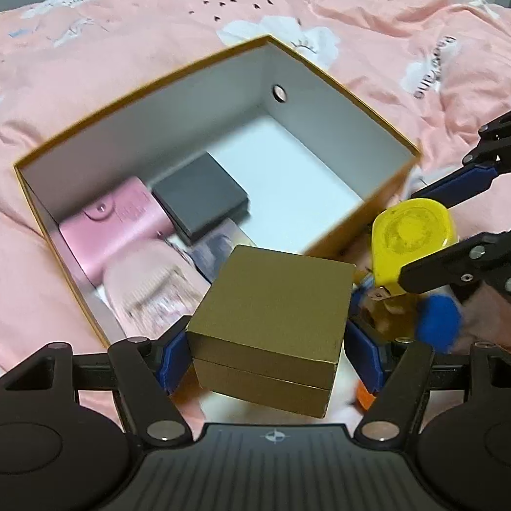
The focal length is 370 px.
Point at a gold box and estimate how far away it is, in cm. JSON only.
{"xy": [266, 330], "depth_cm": 12.4}
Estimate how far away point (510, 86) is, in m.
0.381
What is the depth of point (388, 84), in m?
0.497
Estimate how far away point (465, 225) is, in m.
0.302
